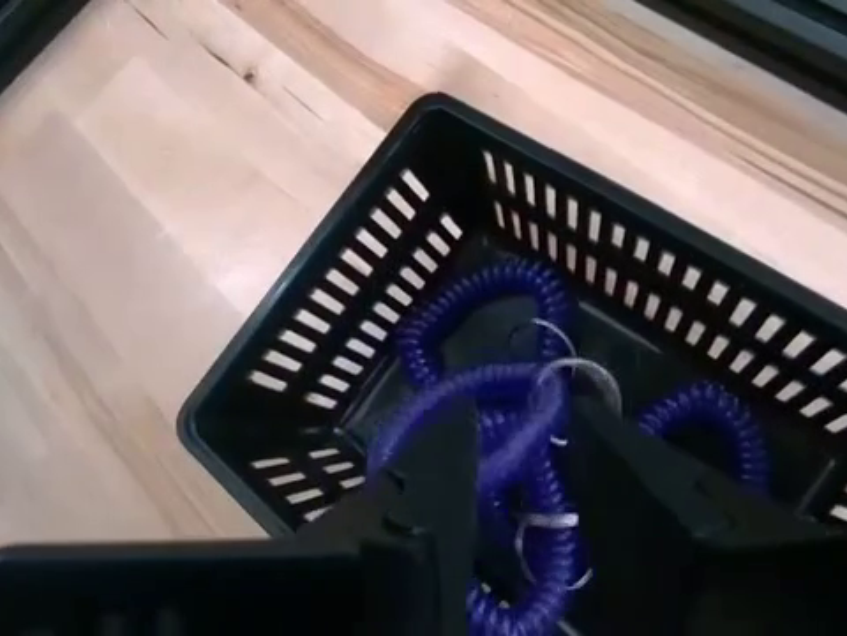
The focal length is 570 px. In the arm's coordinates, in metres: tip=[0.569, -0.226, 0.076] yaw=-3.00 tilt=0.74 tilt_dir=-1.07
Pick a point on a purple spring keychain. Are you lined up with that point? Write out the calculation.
Purple spring keychain: pixel (493, 451)
Where the gripper would land, going straight down: (559, 441)
Offset right in the image ≈ -0.017 m
Offset up in the image ≈ -0.003 m
Image right, in the arm's axes = (cos(yaw), sin(yaw)) = (cos(-3.00), sin(-3.00)) = (-0.990, -0.141)
Image up, in the arm's axes = (-sin(yaw), cos(yaw)) = (0.141, -0.990)
Move = offset right × image right + offset up × image up = -0.017 × (-0.990, -0.141) + (-0.003) × (0.141, -0.990) = (0.016, 0.005) m
Target = tip + move = (0.569, -0.226) + (0.016, 0.005) = (0.585, -0.221) m
Length of the move = √(0.016² + 0.005²) = 0.017 m
Lined up (within 0.02 m)? 0.017 < 0.02, so yes
